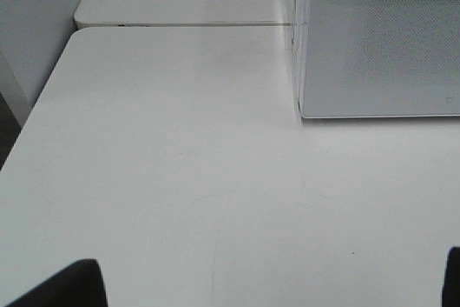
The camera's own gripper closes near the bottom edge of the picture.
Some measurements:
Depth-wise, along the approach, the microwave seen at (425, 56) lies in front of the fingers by 15.0 in.
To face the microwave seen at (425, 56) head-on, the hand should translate 6.6 in to the right and 1.6 in up.
